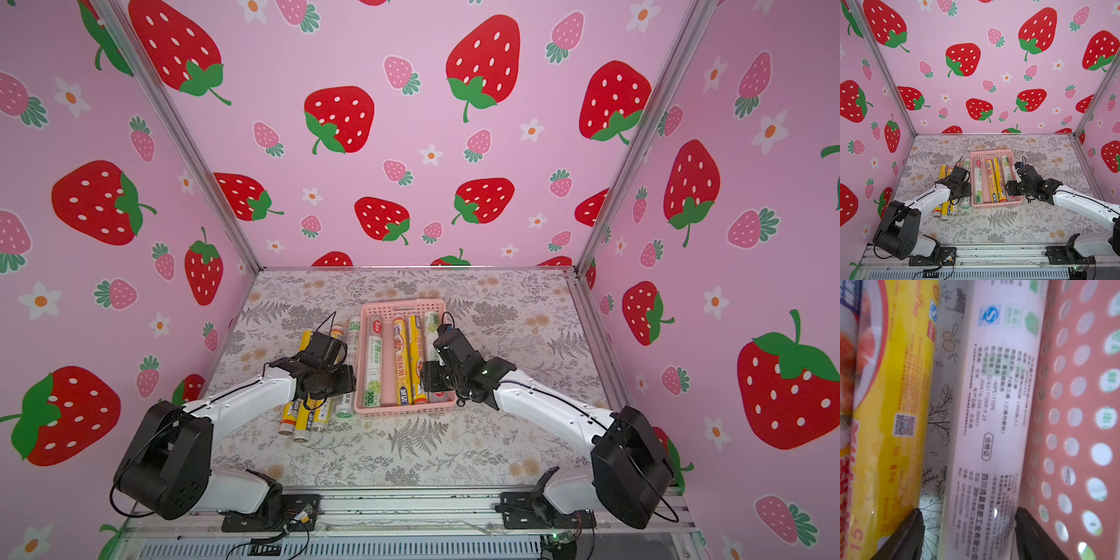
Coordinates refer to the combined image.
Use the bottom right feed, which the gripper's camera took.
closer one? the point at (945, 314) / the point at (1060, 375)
The point at (1060, 375).
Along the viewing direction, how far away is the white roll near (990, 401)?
0.080 m.
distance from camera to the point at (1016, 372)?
0.081 m.
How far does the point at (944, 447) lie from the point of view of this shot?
0.120 m.
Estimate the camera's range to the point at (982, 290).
0.082 m.
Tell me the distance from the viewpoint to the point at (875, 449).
0.072 m.
